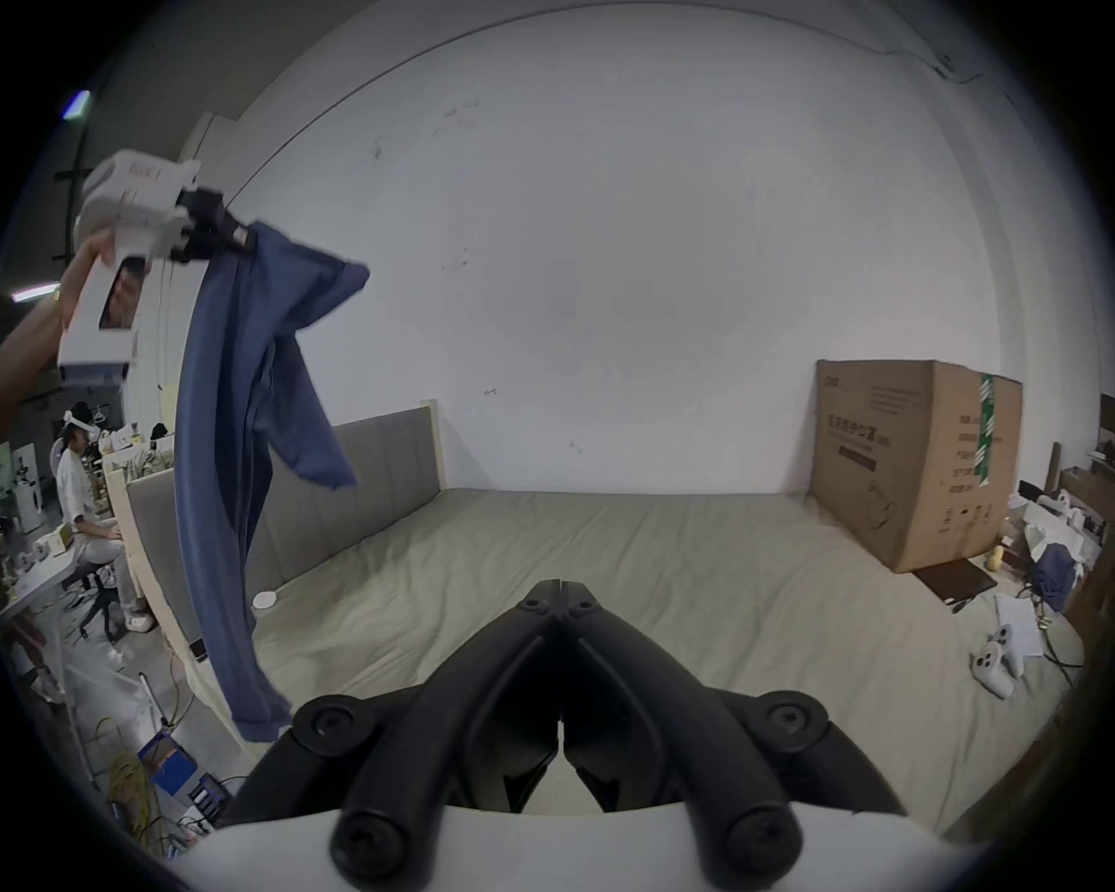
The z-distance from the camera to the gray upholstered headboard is 105.8 cm.
